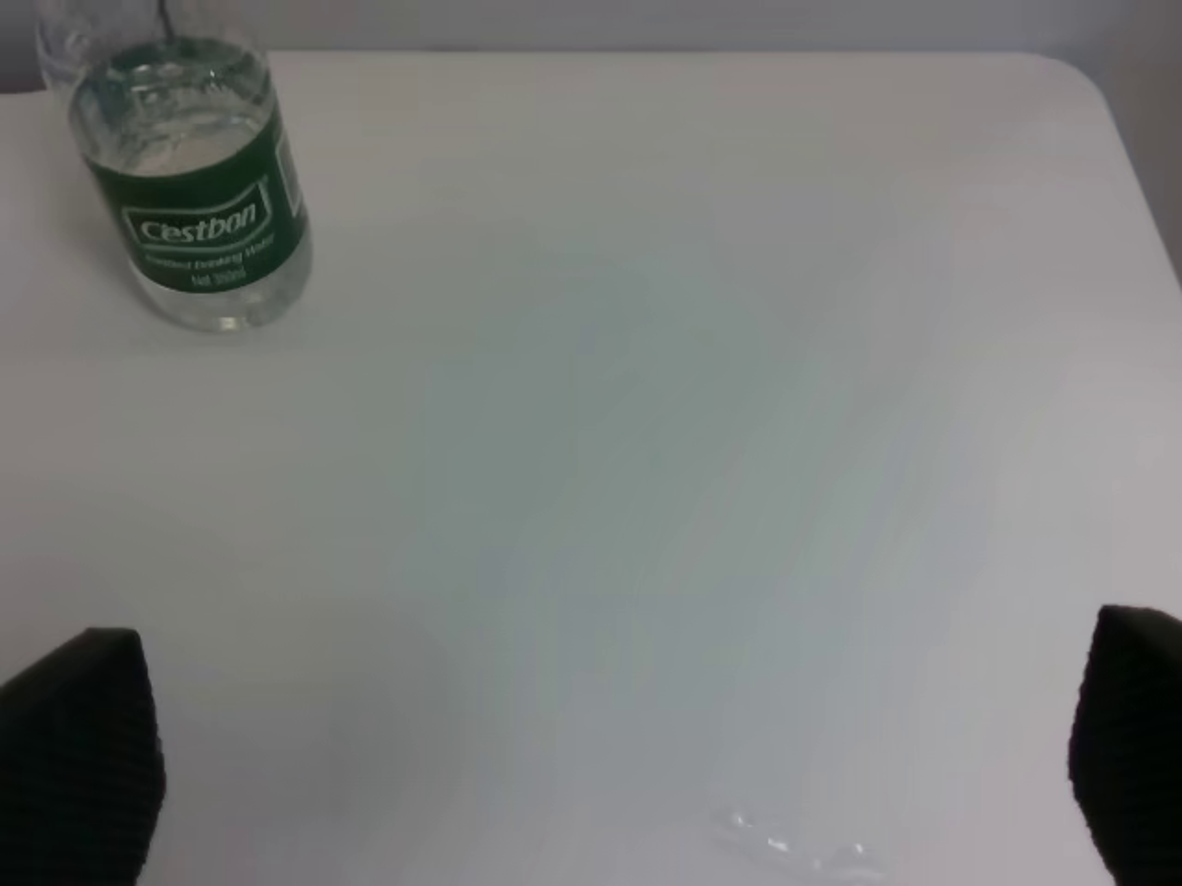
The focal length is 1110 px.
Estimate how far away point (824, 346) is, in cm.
39.5
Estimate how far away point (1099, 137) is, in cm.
45.8
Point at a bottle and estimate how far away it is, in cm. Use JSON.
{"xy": [161, 82], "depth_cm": 31.6}
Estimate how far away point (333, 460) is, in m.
0.36
